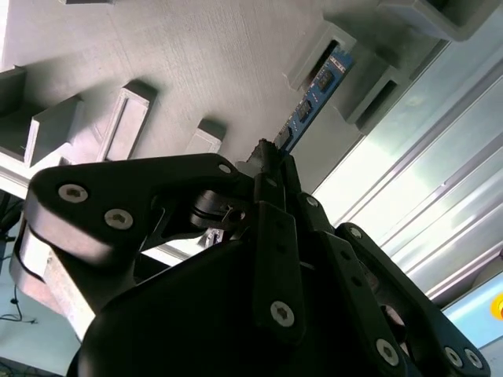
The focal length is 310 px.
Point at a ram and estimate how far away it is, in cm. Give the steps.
Location: (313, 96)
Edges: (283, 149), (345, 52)
Span in the image = √((345 - 283)² + (149 - 52)²) = 115 px
True span ≈ 5.3 cm
Distance from the camera = focal length × true span / span in the image = 310 × 5.3 / 115 = 14.3 cm
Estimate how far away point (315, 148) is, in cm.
20.1
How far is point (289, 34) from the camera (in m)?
0.166
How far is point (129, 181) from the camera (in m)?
0.087
